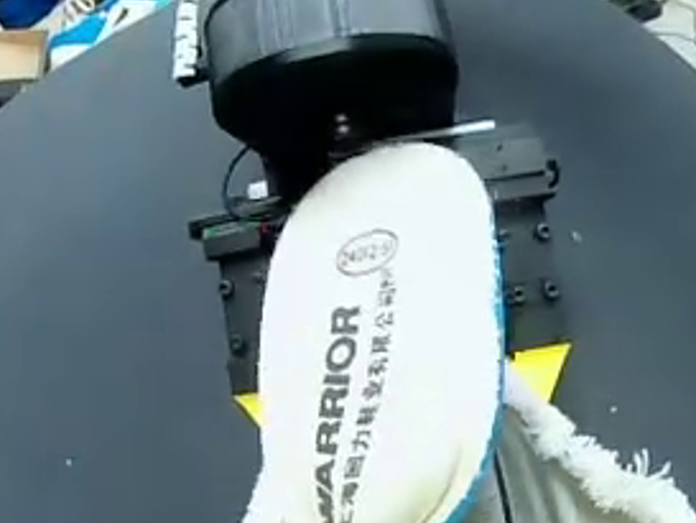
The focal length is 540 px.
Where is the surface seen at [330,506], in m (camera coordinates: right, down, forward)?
(-0.004, 0.045, 0.092)

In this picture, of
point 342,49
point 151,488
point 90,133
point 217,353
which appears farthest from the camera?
point 90,133

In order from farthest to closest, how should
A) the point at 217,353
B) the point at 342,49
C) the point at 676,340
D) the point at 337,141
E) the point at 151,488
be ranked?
the point at 217,353 → the point at 151,488 → the point at 676,340 → the point at 337,141 → the point at 342,49

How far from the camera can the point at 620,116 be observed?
0.872 ft

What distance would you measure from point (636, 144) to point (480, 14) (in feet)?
0.52

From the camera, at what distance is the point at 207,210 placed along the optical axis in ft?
0.98

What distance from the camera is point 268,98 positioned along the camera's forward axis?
0.14 m

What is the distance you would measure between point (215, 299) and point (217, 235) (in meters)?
0.07

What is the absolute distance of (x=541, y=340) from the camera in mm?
171

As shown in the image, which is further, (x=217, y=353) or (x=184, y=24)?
(x=217, y=353)

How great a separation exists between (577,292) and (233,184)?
19.4 cm

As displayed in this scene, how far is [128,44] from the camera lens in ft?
1.55

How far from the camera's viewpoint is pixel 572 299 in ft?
0.70

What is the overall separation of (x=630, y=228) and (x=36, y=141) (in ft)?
1.53

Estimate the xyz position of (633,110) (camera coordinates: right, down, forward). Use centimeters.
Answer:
(15.7, -9.1, 26.6)

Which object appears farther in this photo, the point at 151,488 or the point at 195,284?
the point at 195,284

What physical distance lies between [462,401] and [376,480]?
0.02m

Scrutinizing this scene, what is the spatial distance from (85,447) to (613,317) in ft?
0.83

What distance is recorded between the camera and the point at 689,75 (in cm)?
27.4

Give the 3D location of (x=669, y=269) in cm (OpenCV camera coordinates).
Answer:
(14.2, -0.1, 20.9)

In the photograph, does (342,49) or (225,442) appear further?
(225,442)

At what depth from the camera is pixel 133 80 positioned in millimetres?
423

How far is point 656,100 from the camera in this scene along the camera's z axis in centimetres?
26.7
